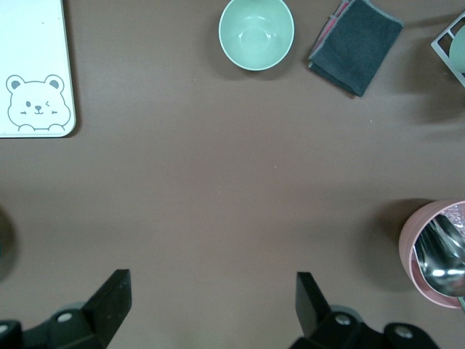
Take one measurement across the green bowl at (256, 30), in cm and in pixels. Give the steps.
Real size ≈ 12.0 cm
Opposite edges: (219, 35), (293, 35)
Apparent size = 293 − 219 = 74 px
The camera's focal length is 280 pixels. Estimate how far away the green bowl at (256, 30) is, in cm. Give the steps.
Depth = focal length × real size ÷ apparent size = 280 × 12.0 ÷ 74 = 45.4 cm
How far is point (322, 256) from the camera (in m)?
0.567
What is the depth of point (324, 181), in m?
0.538
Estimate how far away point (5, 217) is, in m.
0.556
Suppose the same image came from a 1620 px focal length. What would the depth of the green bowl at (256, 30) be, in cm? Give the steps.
Depth = focal length × real size ÷ apparent size = 1620 × 12.0 ÷ 74 = 262.7 cm
